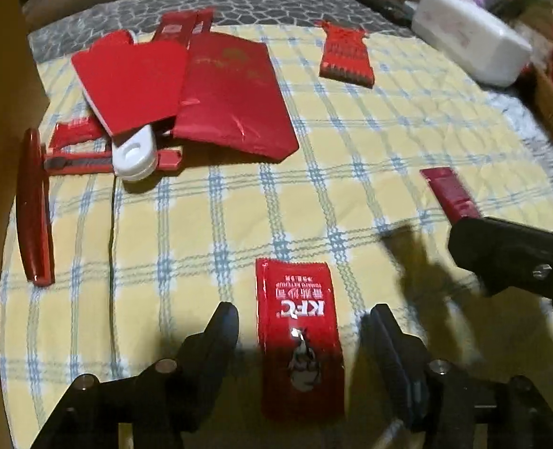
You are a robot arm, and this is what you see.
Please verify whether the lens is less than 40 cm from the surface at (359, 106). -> yes
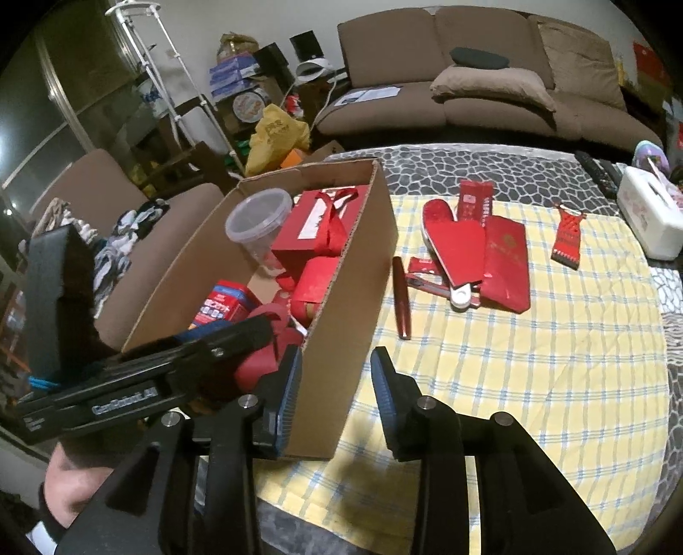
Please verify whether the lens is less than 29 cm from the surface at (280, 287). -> no
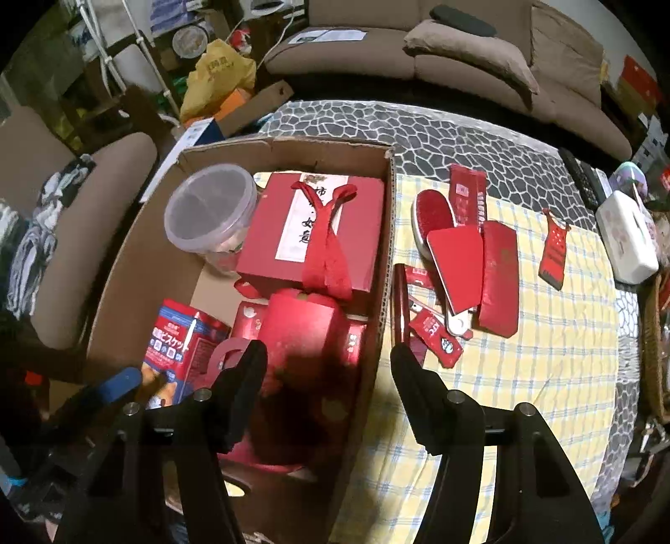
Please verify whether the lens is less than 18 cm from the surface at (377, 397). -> no
